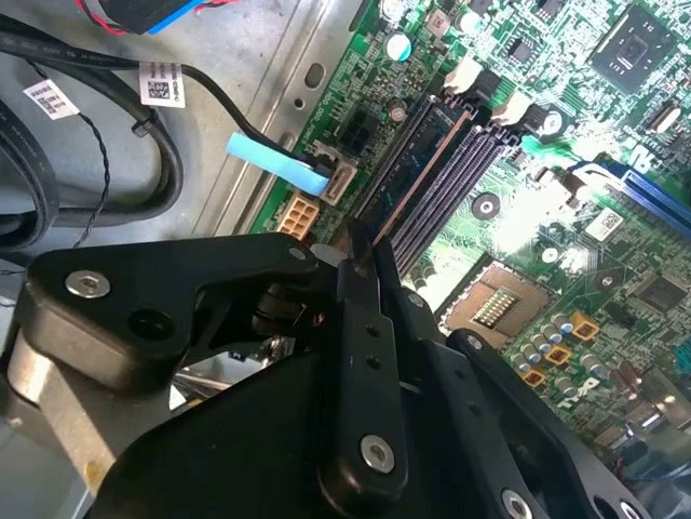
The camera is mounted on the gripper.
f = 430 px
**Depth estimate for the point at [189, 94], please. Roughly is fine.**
~164 millimeters

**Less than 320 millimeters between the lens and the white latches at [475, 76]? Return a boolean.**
true

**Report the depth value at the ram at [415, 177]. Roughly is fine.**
~164 millimeters

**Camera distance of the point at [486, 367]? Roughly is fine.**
~106 millimeters

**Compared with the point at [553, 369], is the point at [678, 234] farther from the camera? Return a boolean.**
false

